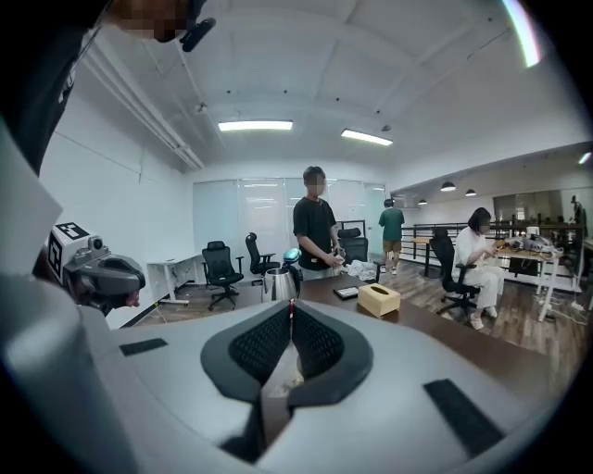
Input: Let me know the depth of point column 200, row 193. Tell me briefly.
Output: Depth: 2.87 meters.
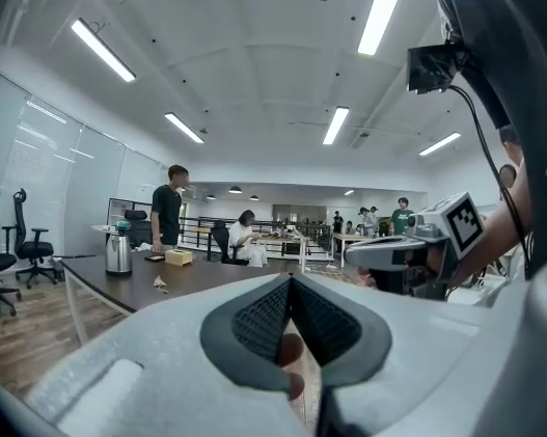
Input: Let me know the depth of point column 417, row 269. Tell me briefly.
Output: Depth: 0.15 meters.
